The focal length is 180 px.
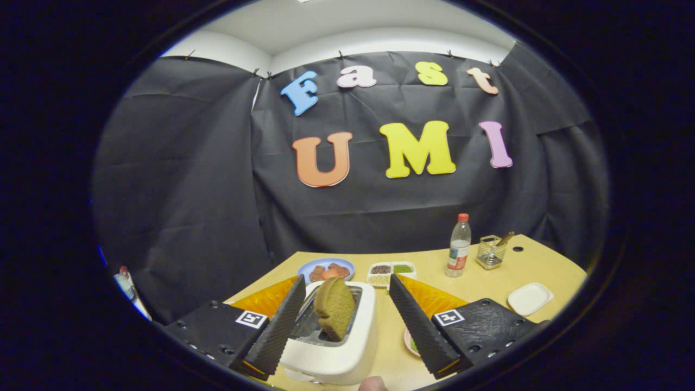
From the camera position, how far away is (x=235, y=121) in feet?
2.368

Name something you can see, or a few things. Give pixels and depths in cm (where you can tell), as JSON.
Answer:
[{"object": "blue plate", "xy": [326, 269], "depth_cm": 60.3}, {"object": "white toaster", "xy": [347, 353]}, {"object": "small white dish", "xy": [529, 297]}, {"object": "pink plate", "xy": [408, 342]}, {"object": "wire basket", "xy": [491, 252]}, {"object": "clear bottle", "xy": [459, 247]}]

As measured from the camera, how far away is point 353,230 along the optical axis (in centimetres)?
88.0

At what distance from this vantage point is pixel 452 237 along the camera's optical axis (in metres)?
0.452

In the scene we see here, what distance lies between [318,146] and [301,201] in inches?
13.92

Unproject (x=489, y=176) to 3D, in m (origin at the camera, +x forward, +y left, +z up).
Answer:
(0.724, -0.741, 0.139)

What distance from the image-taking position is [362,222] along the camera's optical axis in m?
0.872

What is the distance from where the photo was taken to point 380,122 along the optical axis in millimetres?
830

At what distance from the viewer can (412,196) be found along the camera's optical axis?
32.52 inches

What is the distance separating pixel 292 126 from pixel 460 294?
1.172 meters

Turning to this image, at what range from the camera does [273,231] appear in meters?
0.927

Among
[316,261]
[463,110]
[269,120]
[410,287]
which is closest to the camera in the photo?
[410,287]

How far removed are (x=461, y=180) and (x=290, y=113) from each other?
1.065m

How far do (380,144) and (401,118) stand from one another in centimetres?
21.2

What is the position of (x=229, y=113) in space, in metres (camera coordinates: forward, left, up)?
(0.673, 0.688, 0.548)

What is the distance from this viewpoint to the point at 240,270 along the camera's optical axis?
0.695 m

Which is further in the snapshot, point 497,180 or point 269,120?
point 269,120

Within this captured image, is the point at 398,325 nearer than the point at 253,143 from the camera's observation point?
Yes
